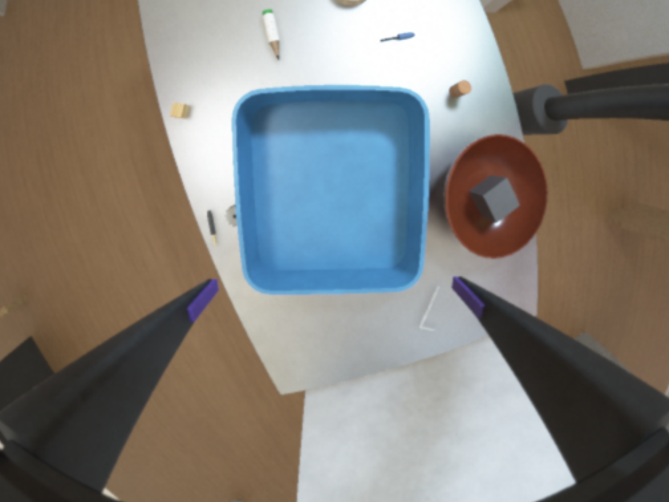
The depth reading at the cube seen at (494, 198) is 384mm.
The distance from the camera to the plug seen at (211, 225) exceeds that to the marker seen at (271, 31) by 95mm.
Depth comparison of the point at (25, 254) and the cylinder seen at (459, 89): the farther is the point at (25, 254).
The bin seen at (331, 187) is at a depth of 428mm.
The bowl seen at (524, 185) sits 407mm from the camera.
